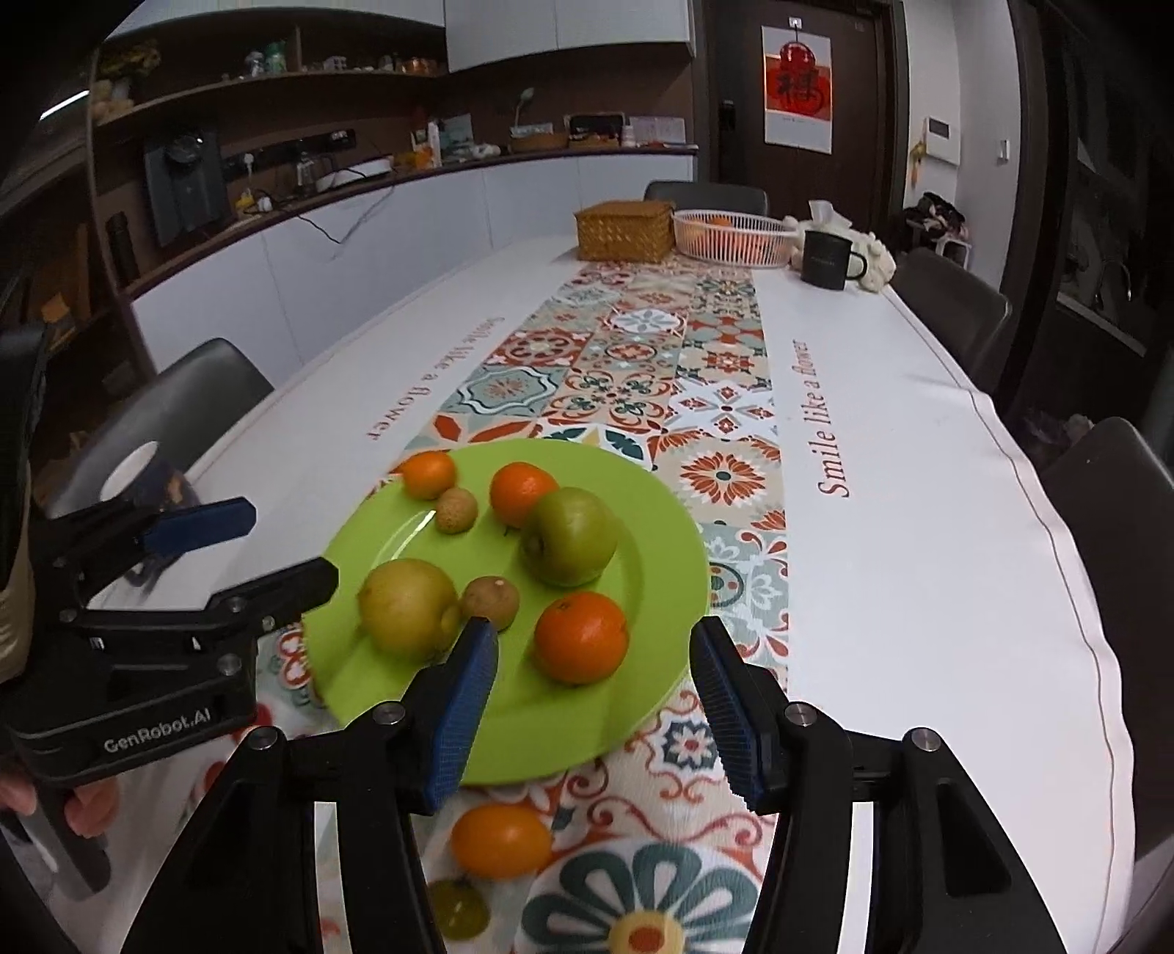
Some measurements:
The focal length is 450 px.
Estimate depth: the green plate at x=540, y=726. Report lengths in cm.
17.3 cm
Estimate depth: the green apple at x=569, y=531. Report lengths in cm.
20.9 cm
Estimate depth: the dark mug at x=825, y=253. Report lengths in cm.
60.8 cm
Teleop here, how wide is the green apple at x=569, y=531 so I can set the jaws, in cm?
4.6 cm
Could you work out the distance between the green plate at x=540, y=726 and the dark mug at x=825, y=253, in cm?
79.5 cm
